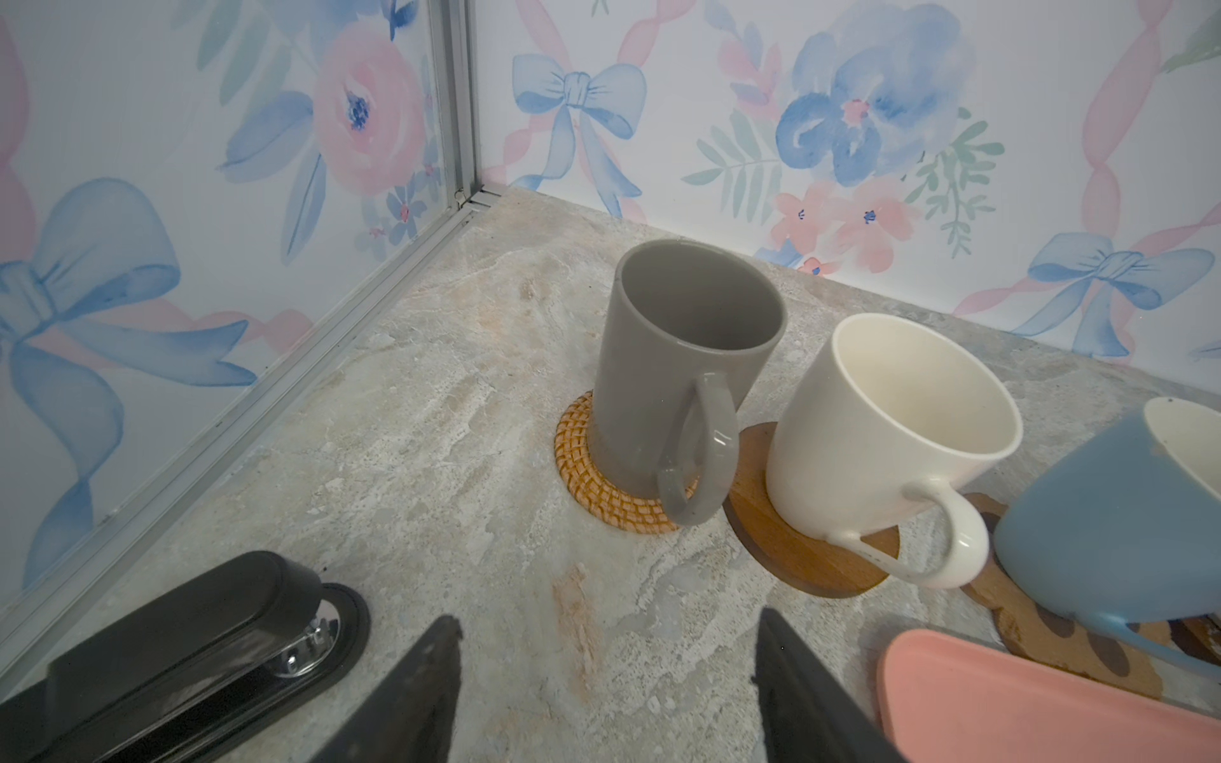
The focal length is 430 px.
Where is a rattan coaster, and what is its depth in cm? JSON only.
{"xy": [593, 489], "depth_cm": 24.7}
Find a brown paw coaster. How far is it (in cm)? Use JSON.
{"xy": [1031, 626], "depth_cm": 23.5}
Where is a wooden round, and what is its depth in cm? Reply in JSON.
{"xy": [792, 549], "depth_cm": 23.7}
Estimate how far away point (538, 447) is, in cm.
26.4
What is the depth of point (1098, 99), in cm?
35.0
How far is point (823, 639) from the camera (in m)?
0.219
